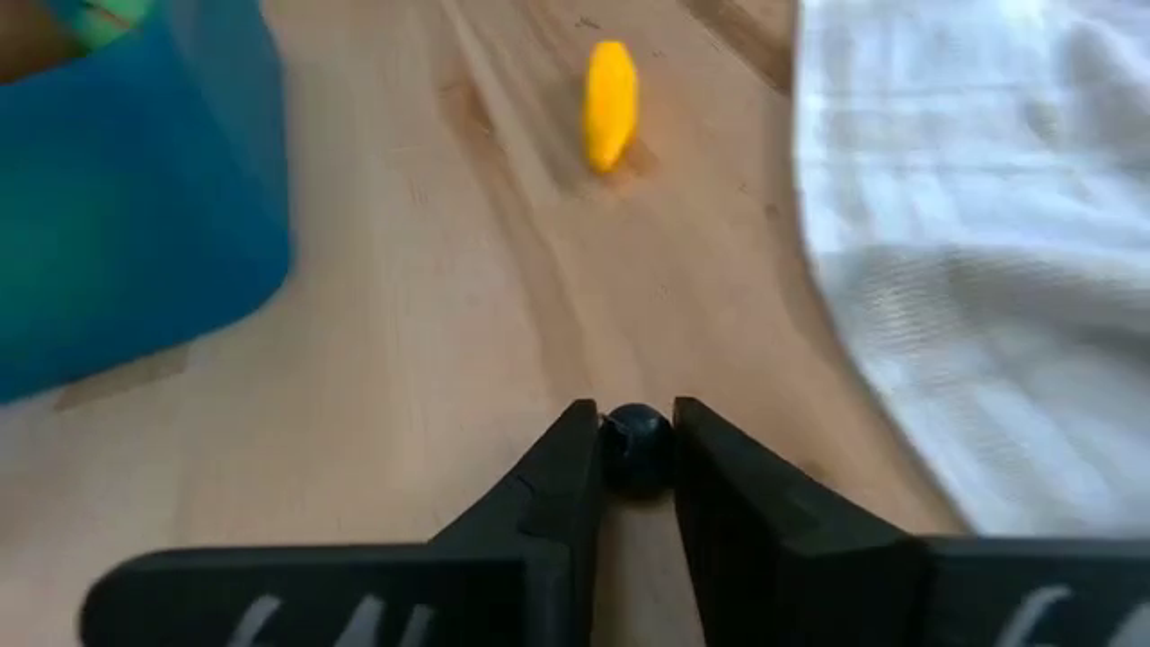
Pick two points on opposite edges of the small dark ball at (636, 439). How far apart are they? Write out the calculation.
Physical size ≈ 1.8 cm
Opposite edges: (635, 403), (640, 500)
Size in pixels = sqrt((640 - 635)^2 + (500 - 403)^2) = 97 px
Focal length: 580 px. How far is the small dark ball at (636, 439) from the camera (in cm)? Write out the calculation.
Distance = focal length * physical size / size in pixels = 580 * 1.8 / 97 = 10.8 cm
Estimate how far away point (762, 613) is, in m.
0.062
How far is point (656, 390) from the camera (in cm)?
12.1
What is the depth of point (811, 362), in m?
0.121
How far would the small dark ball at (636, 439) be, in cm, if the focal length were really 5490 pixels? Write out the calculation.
Distance = focal length * physical size / size in pixels = 5490 * 1.8 / 97 = 101.9 cm
